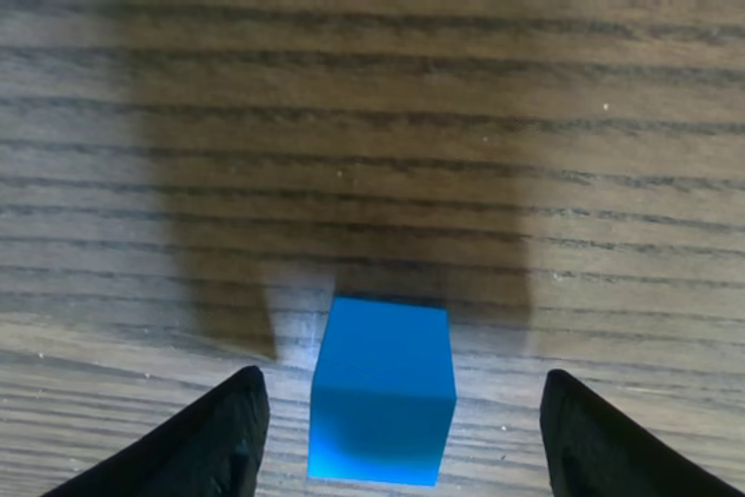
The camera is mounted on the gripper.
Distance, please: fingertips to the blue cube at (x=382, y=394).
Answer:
Roughly 2.2 cm.
